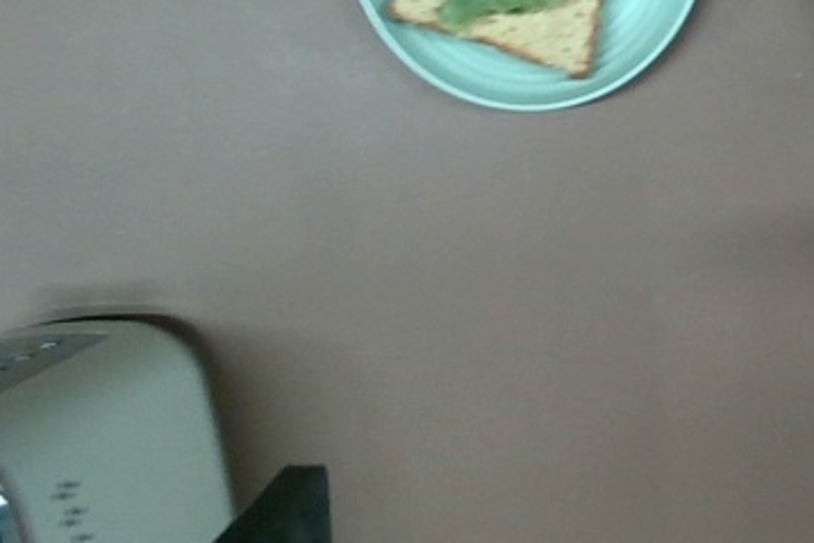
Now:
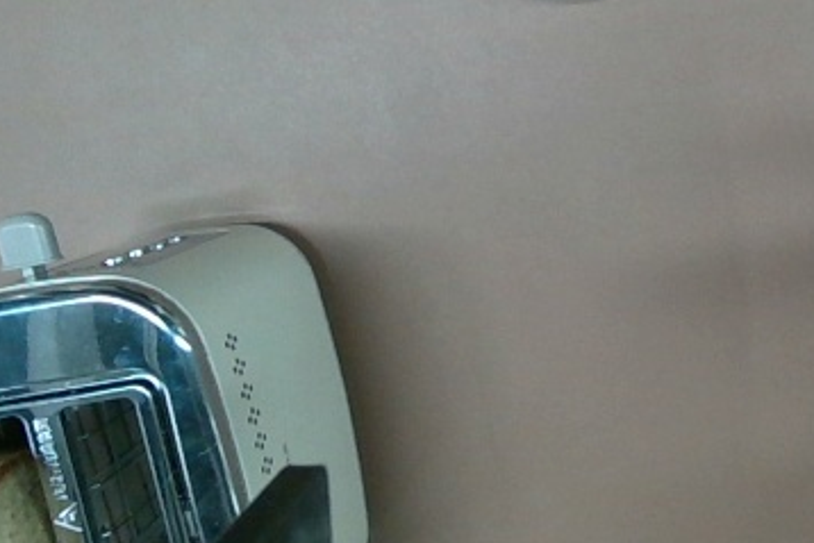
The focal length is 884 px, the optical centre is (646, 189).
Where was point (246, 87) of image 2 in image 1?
[146, 173]
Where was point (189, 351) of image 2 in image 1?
[7, 510]
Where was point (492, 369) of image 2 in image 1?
[388, 487]
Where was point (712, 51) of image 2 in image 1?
[645, 175]
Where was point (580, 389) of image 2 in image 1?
[480, 517]
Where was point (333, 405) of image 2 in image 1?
[209, 521]
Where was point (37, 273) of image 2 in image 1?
out of view
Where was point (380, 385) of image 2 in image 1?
hidden
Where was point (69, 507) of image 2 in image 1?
out of view
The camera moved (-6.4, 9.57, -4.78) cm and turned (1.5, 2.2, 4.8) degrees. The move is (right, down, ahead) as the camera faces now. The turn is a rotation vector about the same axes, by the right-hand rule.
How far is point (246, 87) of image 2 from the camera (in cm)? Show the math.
In image 1: (146, 173)
Lens distortion: small
With the camera's turn undone = (146, 173) rotated by (-1.5, -2.2, -4.8) degrees = (101, 240)
Parallax in y = 240 - 87 = 153 px
Pixels from centre = 240 - 189 = 51 px
Depth = (focal length * move down - pixels from centre * move ahead) / parallax = (884 * 9.57 - 51 * (-4.78)) / 153 = (8459.88 - (-243.78)) / 153 = 8703.66 / 153 = 56.9 cm
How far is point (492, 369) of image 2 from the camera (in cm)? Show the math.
In image 1: (388, 487)
Lens distortion: small
With the camera's turn undone = (388, 487) rotated by (-1.5, -2.2, -4.8) degrees = (376, 539)
Parallax in y = 539 - 369 = 170 px
Pixels from centre = 539 - 189 = 350 px
Depth = (focal length * move down - pixels from centre * move ahead) / parallax = (884 * 9.57 - 350 * (-4.78)) / 170 = (8459.88 - (-1673)) / 170 = 10132.88 / 170 = 59.6 cm
